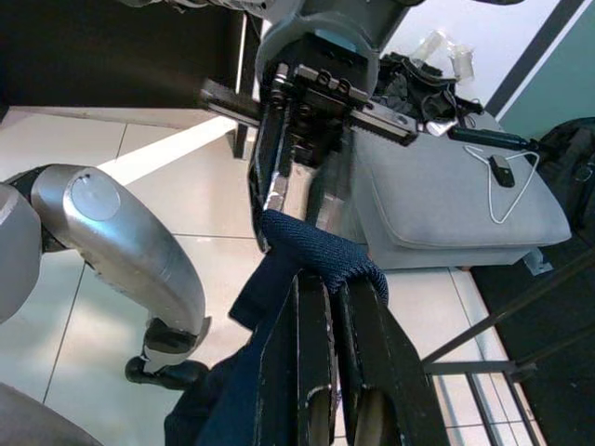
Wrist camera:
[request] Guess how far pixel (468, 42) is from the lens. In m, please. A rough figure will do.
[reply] 1.08m
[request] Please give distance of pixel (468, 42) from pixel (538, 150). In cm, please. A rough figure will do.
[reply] 37cm
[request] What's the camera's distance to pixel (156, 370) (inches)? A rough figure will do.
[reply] 30in
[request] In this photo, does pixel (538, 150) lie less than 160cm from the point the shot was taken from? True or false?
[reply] true
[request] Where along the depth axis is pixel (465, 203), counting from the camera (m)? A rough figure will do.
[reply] 0.94m
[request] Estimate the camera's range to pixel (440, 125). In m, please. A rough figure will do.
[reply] 1.06m
